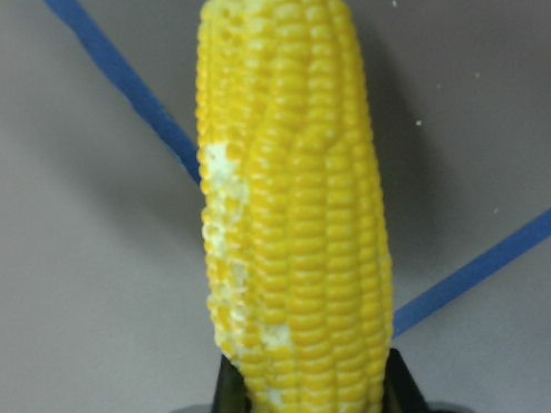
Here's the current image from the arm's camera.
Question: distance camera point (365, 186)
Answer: approx. 12.6 cm

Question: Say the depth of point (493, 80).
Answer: approx. 19.7 cm

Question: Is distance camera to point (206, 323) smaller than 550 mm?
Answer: yes

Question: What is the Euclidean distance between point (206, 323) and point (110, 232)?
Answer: approx. 5.7 cm

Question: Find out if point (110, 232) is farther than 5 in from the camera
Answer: yes

